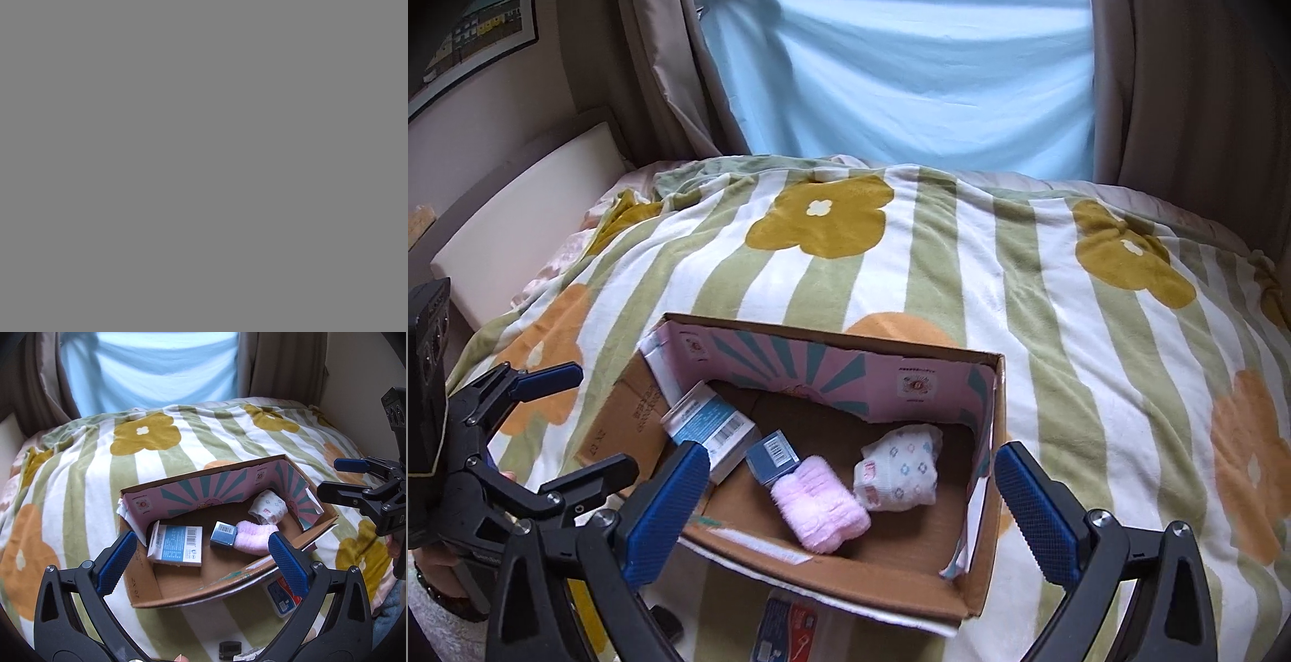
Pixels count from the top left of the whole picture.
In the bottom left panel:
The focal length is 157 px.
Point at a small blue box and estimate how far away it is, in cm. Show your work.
Pixel: (223, 533)
Edge pixels: (220, 547), (227, 523)
Size in pixels = √((227 - 220)² + (547 - 523)²) = 25 px
Physical size ≈ 4.2 cm
Distance = focal length × physical size / size in pixels = 157 × 4.2 / 25 = 26.4 cm
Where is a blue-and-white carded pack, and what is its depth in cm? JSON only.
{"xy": [178, 545], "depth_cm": 23.4}
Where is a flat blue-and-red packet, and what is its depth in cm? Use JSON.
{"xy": [283, 596], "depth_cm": 18.6}
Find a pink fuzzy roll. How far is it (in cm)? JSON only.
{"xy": [253, 538], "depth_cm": 23.5}
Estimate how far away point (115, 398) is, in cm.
72.4
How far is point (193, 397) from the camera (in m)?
0.91
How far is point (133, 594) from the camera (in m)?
0.13
